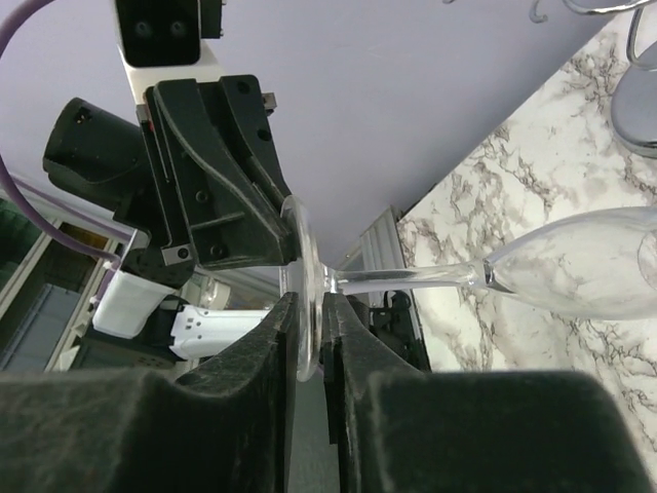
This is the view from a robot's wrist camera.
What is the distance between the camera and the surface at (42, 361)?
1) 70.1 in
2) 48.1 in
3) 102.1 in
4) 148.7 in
1

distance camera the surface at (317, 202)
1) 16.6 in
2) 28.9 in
2

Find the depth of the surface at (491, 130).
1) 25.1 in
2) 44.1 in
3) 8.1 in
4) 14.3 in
1

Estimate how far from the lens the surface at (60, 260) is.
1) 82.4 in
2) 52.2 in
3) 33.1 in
1

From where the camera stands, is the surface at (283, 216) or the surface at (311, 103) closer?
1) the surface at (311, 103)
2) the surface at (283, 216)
2

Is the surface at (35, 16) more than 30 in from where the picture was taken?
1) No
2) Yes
1

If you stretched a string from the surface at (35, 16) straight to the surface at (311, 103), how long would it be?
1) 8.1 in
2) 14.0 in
2

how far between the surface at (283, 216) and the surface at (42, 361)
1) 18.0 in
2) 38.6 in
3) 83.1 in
3

